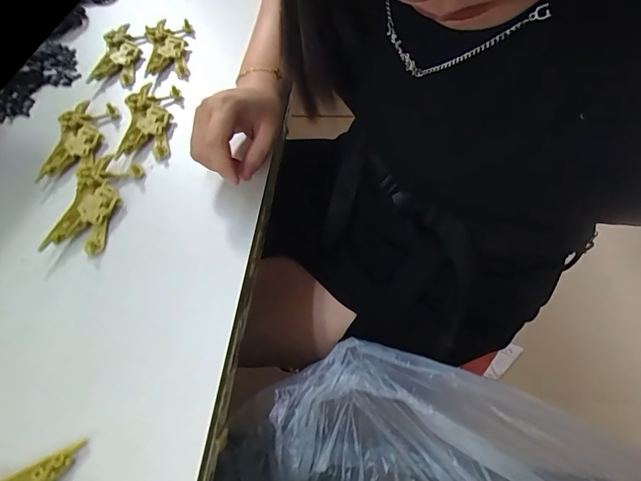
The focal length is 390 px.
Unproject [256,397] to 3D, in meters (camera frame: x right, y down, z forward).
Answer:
(-0.058, 0.143, 0.356)

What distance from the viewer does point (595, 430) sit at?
2.533 feet

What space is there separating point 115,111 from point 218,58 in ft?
0.522

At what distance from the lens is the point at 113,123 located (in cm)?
41.4

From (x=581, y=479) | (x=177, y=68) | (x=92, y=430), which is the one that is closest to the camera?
(x=581, y=479)

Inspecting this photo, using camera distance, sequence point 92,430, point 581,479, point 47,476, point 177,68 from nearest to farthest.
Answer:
point 47,476, point 581,479, point 92,430, point 177,68

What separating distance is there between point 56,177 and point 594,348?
99.7 centimetres

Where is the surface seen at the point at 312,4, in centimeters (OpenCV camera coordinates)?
(-0.5, -14.3, 23.7)

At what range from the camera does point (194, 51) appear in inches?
18.42

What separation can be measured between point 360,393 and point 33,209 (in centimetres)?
33.7

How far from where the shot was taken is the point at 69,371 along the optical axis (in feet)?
1.174

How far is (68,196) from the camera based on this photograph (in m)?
0.402

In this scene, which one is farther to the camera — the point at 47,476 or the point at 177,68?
the point at 177,68

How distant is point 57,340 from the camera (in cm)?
34.4

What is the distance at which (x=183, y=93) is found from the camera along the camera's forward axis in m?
0.428

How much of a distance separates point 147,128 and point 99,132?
0.162ft

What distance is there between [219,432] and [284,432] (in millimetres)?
88

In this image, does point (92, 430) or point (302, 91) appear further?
point (92, 430)

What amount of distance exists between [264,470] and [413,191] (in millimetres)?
295

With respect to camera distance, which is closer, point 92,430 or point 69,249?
point 69,249

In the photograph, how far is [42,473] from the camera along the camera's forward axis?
247 millimetres

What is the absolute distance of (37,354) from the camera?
341 mm

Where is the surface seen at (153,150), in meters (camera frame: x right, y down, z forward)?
(-0.165, -0.089, 0.387)
